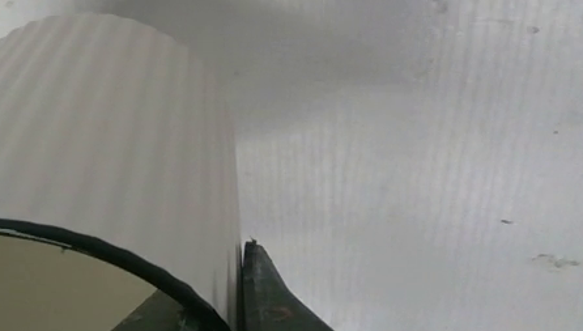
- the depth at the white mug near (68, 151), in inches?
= 4.0
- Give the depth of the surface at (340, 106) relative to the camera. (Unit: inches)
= 8.5
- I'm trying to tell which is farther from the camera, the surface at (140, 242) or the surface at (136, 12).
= surface at (136, 12)
